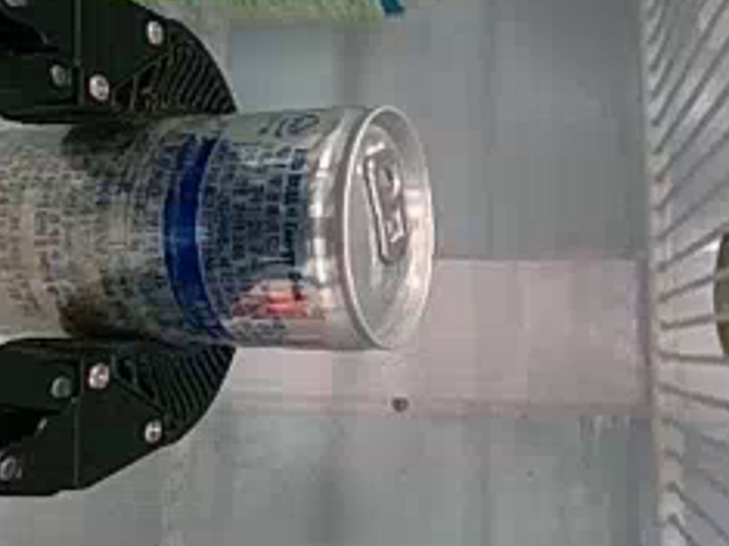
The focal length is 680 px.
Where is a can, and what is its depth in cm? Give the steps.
Pixel: (200, 228)
Edge pixels: (162, 122), (162, 339)
Size in pixels = 339 - 122 = 217 px
Real size ≈ 4.7 cm
Distance from the camera = focal length × real size / size in pixels = 680 × 4.7 / 217 = 14.7 cm
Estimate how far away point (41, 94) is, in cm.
11.9
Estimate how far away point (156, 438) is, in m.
0.143
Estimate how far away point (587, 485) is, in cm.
39.2
